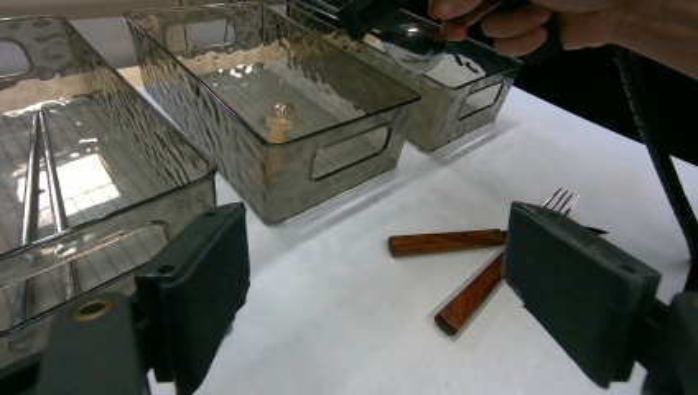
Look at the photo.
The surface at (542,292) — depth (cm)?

That's 8.3 cm.

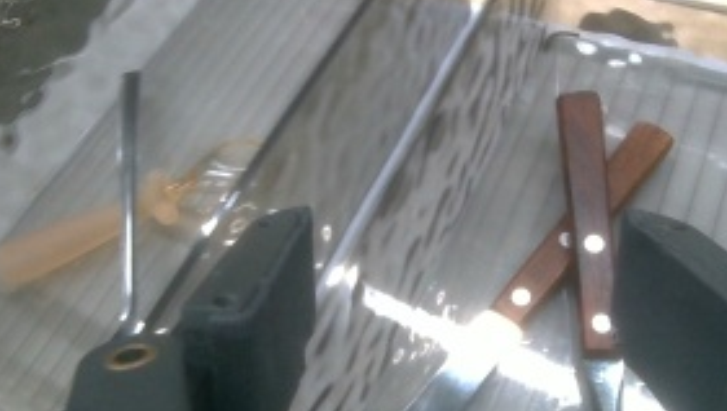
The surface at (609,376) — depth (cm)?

That's 18.2 cm.

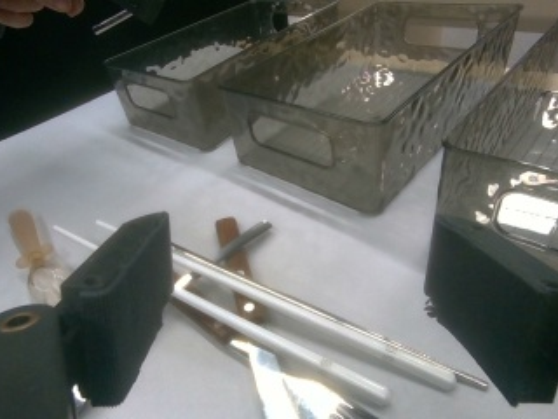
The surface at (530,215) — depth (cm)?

That's 21.2 cm.

